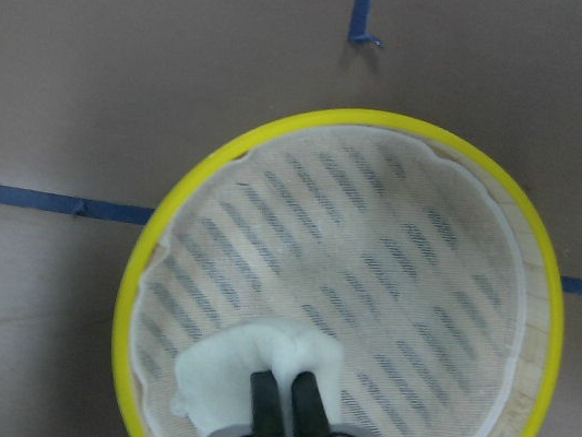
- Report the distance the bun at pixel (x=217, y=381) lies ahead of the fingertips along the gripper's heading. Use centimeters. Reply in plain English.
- In the gripper's forward direction, the gap from the tips to the bun at pixel (x=217, y=381) measures 1.3cm.
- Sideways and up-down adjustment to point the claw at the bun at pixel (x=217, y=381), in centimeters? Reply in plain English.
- The end effector points straight at the bun at pixel (x=217, y=381) after shifting 2.1cm left and 0.3cm up.
